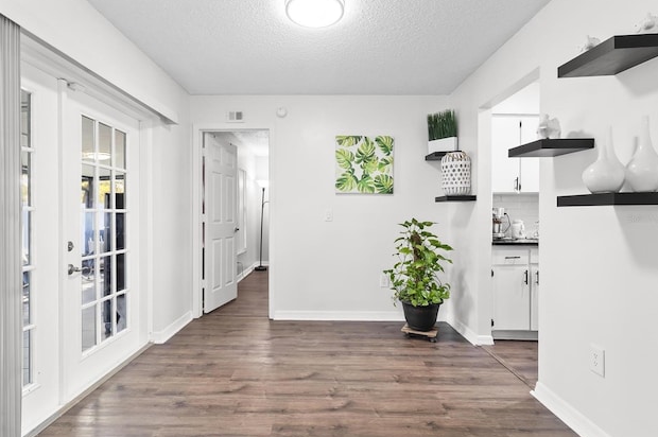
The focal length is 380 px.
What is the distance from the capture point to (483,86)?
3075 millimetres

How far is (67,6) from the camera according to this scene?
1969 millimetres

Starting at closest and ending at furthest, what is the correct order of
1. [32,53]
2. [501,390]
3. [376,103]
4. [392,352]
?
[32,53], [501,390], [392,352], [376,103]

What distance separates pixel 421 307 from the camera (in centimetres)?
331

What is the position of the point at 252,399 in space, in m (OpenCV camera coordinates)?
(-0.46, 1.08, 2.24)

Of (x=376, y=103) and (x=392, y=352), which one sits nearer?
(x=392, y=352)

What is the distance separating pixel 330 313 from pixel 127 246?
2014mm

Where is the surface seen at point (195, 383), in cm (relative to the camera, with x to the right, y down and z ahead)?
(-87, 108, 245)

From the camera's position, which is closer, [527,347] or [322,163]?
[527,347]

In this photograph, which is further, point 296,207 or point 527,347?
point 296,207

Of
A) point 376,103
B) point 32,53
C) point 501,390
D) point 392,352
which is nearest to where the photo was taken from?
point 32,53

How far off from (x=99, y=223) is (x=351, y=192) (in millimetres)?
2258

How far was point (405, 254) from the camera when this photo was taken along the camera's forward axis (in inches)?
137

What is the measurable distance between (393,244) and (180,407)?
2457 mm

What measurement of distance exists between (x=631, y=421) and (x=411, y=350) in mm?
1592

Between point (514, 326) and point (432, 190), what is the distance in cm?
148

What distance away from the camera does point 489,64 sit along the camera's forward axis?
9.70 feet

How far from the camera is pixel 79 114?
7.53 feet

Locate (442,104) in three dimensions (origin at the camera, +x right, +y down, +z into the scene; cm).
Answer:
(116, -117, 388)

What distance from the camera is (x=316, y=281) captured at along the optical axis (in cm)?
391

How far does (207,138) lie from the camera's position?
13.2 ft

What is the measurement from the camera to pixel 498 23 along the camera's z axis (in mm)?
2427

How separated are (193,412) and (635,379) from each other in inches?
84.6
